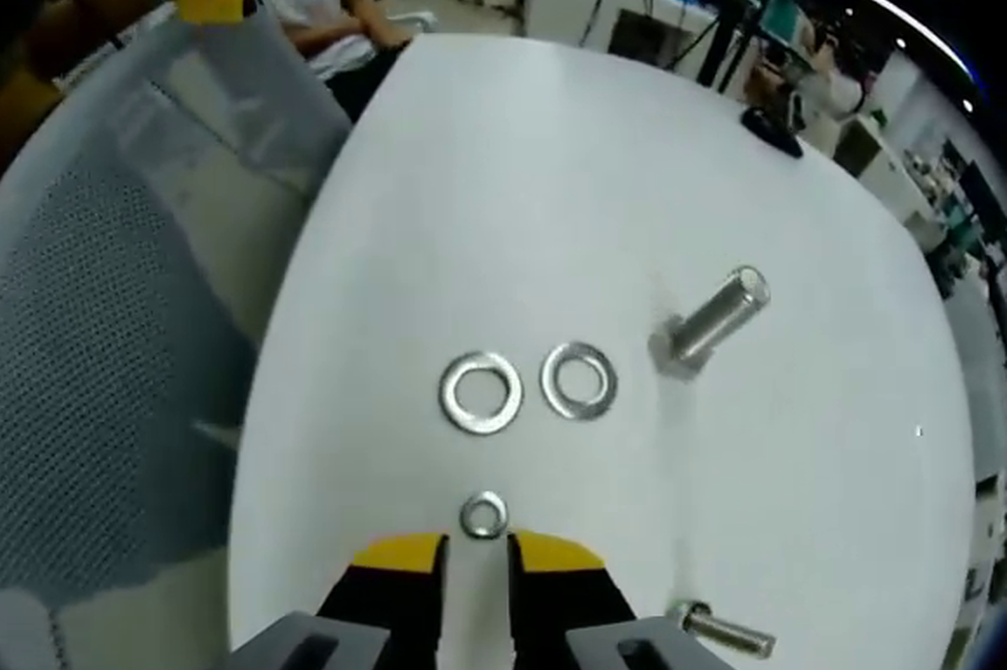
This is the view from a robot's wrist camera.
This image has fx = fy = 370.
In this picture, how far from the camera is the shiny silver washer seen at (584, 410)? Reply in plain English.
Answer:
The shiny silver washer seen at (584, 410) sits about 15.3 centimeters away.
To grasp the small washer seen at (488, 500), what opening width is needed? Reply in plain English.
Answer:
Looks like 1.9 centimeters.
how far apart the shiny silver washer seen at (584, 410) and the large bolt seen at (697, 618)
Reply in plain English.
Answer:
Best guess: 11.3 centimeters.
Guess how far the large bolt seen at (697, 618) is from the lens. Reply in plain English.
Answer:
11.1 centimeters.
